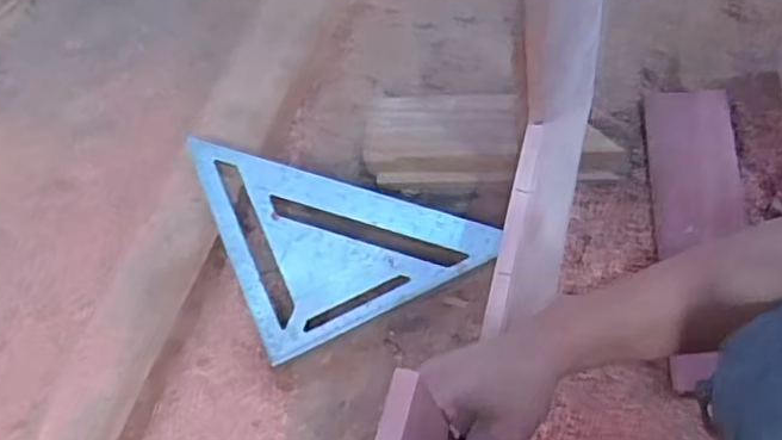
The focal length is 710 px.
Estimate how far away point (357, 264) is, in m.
0.790
